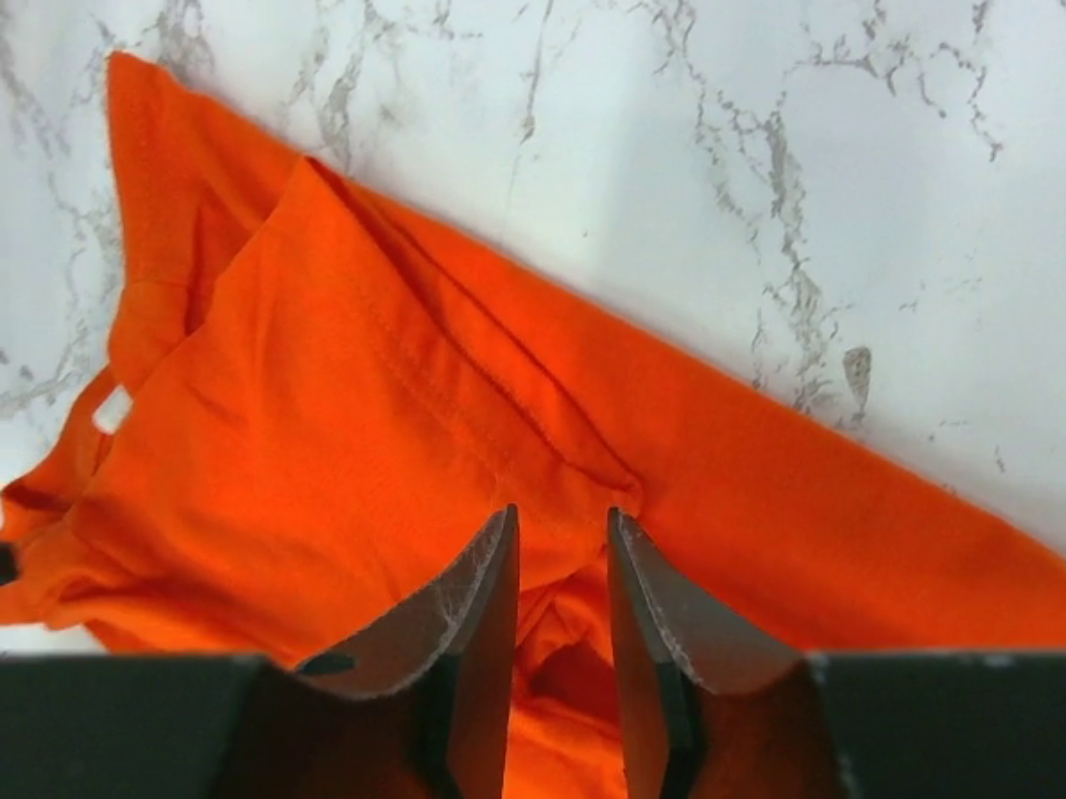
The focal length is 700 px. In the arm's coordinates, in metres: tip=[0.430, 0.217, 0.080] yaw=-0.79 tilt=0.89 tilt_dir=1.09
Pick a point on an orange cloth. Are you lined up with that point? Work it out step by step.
Orange cloth: pixel (352, 380)
Where the gripper would land if it went straight down: (631, 496)
Error right in the image: about -0.093 m
Error up in the image: about 0.036 m
Image right, in the arm's axes = (cos(yaw), sin(yaw)) = (cos(-0.79), sin(-0.79)) = (0.704, -0.710)
Image up, in the arm's axes = (-sin(yaw), cos(yaw)) = (0.710, 0.704)
Move = error right * image right + error up * image up = -0.093 * (0.704, -0.710) + 0.036 * (0.710, 0.704) = (-0.040, 0.091) m
Target = tip + move = (0.430, 0.217) + (-0.040, 0.091) = (0.390, 0.308) m
Distance to move = sqrt((-0.040)^2 + 0.091^2) = 0.099 m
Lined up (within 0.02 m)? 0.099 >= 0.02, so no
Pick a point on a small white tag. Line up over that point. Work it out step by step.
Small white tag: pixel (113, 411)
Where the gripper would land if it went straight down: (631, 496)
Error right in the image: about -0.192 m
Error up in the image: about 0.026 m
Image right, in the arm's axes = (cos(yaw), sin(yaw)) = (cos(-0.79), sin(-0.79)) = (0.704, -0.710)
Image up, in the arm's axes = (-sin(yaw), cos(yaw)) = (0.710, 0.704)
Move = error right * image right + error up * image up = -0.192 * (0.704, -0.710) + 0.026 * (0.710, 0.704) = (-0.117, 0.155) m
Target = tip + move = (0.430, 0.217) + (-0.117, 0.155) = (0.313, 0.372) m
Distance to move = sqrt((-0.117)^2 + 0.155^2) = 0.194 m
Lined up already (within 0.02 m)? 0.194 >= 0.02, so no
